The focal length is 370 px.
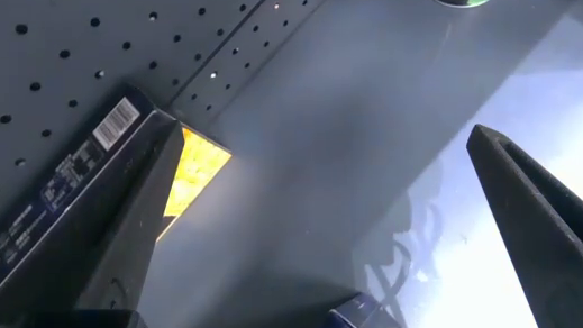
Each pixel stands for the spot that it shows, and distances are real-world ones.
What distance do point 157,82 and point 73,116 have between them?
58 mm

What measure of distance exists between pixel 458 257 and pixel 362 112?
0.12 m

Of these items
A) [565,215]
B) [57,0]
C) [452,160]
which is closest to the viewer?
[565,215]

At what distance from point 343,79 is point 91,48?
6.94 inches

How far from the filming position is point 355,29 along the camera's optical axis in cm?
29.8

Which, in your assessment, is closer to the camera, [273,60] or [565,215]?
[565,215]

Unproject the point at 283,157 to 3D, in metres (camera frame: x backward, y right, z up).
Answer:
(-0.290, -0.006, 0.005)

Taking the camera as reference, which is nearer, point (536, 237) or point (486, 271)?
point (536, 237)

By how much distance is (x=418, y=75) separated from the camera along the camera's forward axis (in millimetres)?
276

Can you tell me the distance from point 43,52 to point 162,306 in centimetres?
19.6

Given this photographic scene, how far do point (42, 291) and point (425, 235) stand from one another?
0.741ft

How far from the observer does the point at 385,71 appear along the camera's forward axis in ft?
0.93

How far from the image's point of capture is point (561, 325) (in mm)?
80

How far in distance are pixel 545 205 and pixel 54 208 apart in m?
0.25

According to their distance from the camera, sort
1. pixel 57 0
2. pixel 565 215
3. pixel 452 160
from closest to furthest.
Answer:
pixel 565 215 → pixel 57 0 → pixel 452 160

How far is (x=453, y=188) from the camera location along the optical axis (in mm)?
249

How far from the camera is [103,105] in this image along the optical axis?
0.24 metres

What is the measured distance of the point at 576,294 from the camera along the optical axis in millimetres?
75

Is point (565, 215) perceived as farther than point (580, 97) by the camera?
No

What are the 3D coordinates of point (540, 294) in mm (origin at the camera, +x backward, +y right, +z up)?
(-87, 60, -32)

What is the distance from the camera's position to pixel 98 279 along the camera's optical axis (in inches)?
2.87

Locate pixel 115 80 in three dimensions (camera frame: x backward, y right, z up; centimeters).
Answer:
(-23.4, -11.3, 5.4)

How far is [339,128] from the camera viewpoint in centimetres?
28.3
